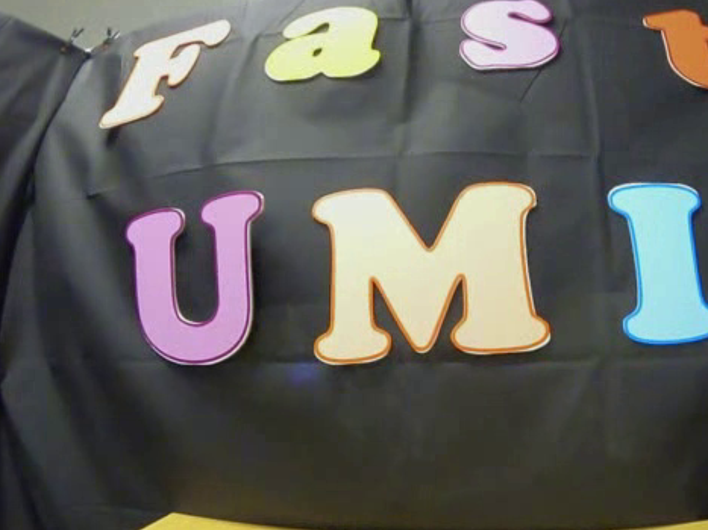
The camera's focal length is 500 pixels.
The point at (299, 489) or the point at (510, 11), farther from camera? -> The point at (510, 11).
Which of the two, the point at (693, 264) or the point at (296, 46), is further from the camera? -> The point at (296, 46).
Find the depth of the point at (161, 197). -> 0.971m.
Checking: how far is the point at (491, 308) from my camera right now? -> 0.763m.
